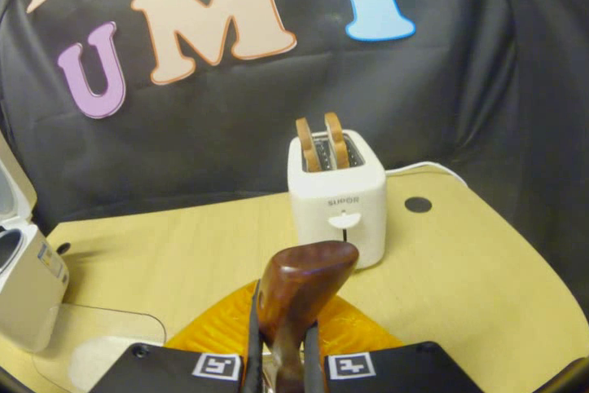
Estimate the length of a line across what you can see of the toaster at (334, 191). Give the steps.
True size: about 11.6 cm
Edge pixels: (288, 191), (386, 191)
Apparent size = 386 - 288 = 98 px
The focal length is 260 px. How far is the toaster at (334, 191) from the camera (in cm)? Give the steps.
Distance from the camera = focal length * true size / apparent size = 260 * 11.6 / 98 = 30.8 cm
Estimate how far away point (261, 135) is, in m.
0.632
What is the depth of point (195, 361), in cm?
6.0
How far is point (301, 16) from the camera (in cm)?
49.3
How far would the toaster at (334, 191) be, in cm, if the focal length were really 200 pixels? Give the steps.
Distance from the camera = focal length * true size / apparent size = 200 * 11.6 / 98 = 23.7 cm
